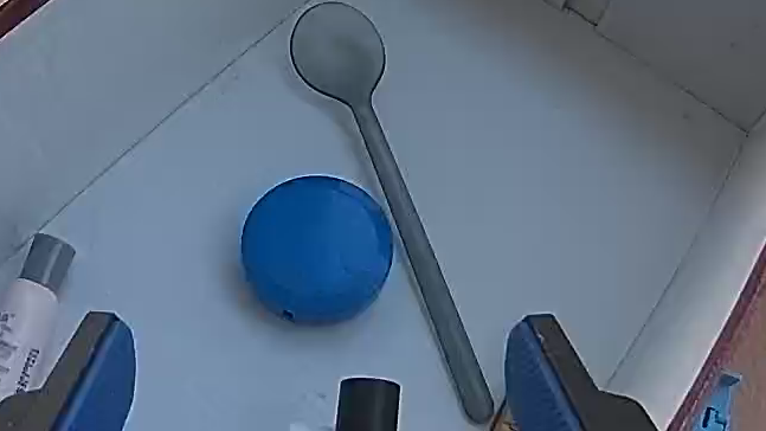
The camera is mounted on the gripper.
Operator: In this photo, which edge of the blue round lid faces toward the small bottle located at (14, 354): left or right?
Robot: left
Operator: Someone meant to say 'the left one' of the black cylinder located at (369, 403) and the small bottle located at (14, 354), as the camera sees them, but said 'the right one' by mistake. Which did they intend, the small bottle located at (14, 354) or the black cylinder located at (369, 403)?
Robot: the small bottle
